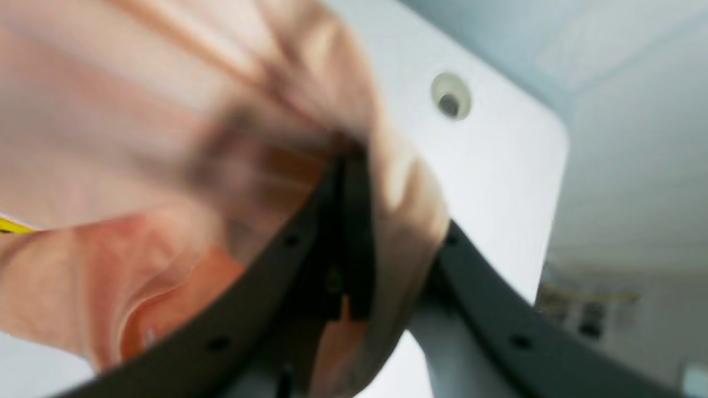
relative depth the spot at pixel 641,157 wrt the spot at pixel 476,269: 68.9 centimeters
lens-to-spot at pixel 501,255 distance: 50.4 centimeters
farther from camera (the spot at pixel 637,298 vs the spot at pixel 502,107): the spot at pixel 637,298
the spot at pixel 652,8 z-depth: 49.5 centimeters
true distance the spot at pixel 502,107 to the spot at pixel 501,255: 21.3 centimeters
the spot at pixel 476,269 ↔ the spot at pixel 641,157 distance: 89.8 centimeters
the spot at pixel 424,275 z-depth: 8.8 centimeters
